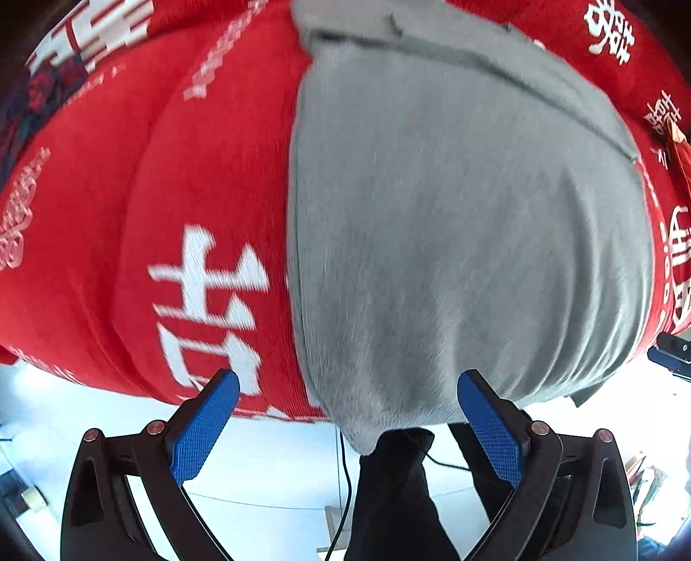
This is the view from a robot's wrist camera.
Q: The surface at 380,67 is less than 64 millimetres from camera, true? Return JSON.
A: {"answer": false}
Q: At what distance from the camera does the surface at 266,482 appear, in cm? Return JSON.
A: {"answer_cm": 67.2}
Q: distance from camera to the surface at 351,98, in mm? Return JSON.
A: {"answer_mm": 130}
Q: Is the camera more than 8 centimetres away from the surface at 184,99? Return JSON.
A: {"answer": true}
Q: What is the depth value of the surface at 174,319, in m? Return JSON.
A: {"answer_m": 0.142}
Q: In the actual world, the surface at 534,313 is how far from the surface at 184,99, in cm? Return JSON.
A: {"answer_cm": 32.6}
